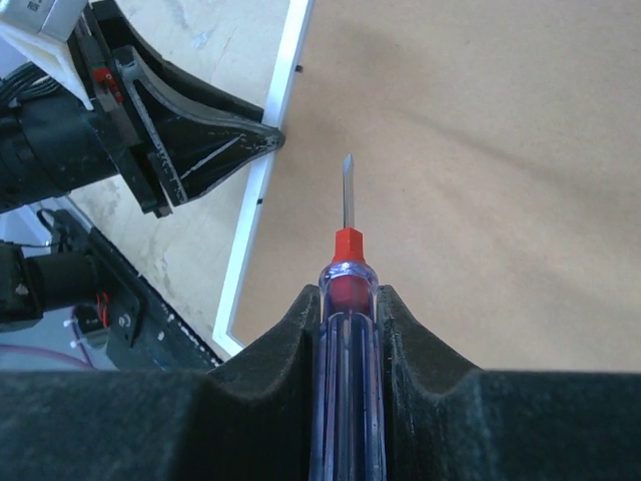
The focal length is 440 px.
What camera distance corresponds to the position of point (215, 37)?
36.1 centimetres

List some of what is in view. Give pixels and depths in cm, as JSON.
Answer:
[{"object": "screwdriver", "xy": [351, 301], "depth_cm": 13.3}]

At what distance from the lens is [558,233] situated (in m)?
0.211

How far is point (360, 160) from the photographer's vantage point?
280mm

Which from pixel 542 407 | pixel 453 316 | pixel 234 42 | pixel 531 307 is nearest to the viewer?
pixel 542 407

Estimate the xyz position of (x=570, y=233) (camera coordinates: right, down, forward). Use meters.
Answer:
(0.125, -0.003, 0.208)

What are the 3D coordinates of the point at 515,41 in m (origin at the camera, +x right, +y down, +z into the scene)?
(0.099, -0.101, 0.214)

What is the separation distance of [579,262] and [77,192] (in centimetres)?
54.9

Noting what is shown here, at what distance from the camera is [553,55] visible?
0.203 meters

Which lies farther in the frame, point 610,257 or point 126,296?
point 126,296

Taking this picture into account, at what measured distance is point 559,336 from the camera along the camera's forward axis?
0.216 meters

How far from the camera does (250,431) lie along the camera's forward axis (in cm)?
5.1

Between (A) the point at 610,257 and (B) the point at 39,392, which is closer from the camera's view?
(B) the point at 39,392

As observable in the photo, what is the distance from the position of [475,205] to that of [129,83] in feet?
0.618

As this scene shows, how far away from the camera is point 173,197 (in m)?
0.276

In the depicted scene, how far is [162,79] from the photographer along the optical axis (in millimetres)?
265

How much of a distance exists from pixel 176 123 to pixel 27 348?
57.5 cm

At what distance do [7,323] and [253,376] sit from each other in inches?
17.89
